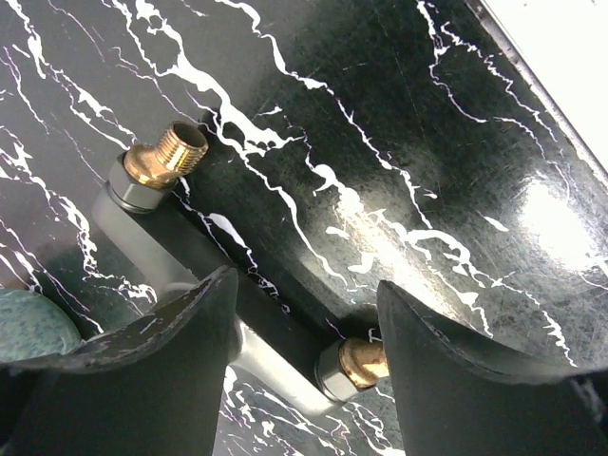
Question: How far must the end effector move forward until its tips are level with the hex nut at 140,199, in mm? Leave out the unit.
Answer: 41

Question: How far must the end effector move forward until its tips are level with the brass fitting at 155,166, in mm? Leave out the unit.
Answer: 46

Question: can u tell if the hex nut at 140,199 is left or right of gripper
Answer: left

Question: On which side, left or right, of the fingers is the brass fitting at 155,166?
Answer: left

